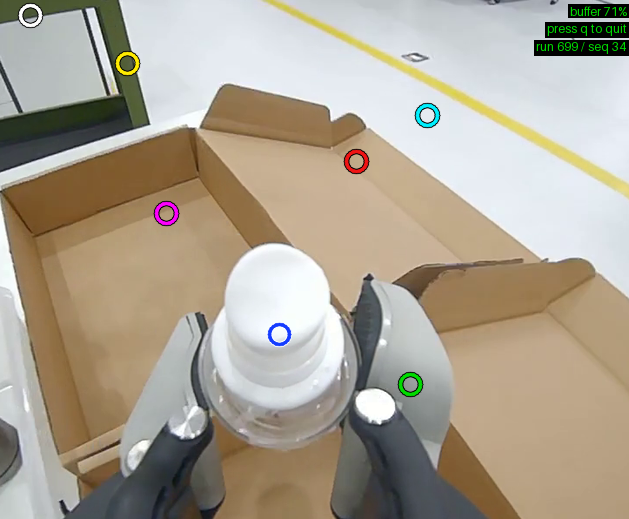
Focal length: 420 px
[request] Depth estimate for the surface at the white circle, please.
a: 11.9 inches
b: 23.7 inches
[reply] b
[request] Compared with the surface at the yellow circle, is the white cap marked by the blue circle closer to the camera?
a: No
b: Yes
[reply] b
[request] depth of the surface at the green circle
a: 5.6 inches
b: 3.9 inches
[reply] b
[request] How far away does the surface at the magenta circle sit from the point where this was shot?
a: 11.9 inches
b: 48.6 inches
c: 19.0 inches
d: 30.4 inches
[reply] c
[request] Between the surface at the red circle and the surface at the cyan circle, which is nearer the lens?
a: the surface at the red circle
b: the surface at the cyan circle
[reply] a
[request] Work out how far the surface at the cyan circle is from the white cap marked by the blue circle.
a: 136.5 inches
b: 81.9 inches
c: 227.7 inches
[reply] b
